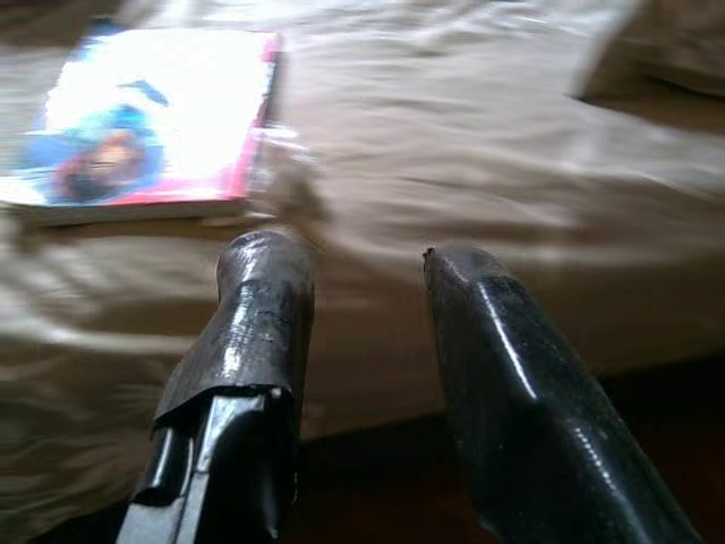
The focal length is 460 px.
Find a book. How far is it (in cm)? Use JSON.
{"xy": [152, 118], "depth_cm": 31.6}
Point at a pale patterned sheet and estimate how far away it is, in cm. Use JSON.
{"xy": [438, 118], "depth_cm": 33.9}
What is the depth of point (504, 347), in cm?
6.2
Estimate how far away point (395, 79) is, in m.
0.37
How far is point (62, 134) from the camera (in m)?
0.30
